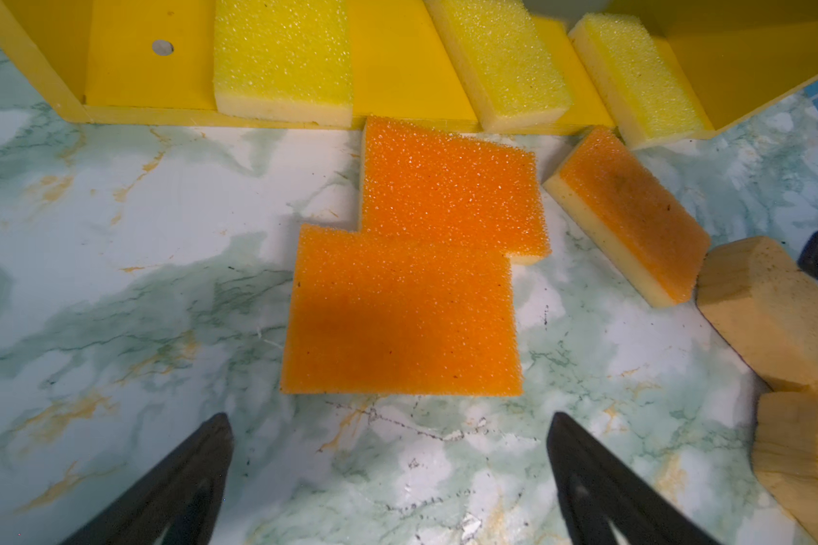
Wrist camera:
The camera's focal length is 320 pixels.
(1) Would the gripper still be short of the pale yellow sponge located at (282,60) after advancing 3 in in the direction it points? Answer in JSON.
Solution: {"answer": true}
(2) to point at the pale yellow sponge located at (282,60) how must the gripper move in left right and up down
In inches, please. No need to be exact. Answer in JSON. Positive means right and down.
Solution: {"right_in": -2, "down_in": -4}
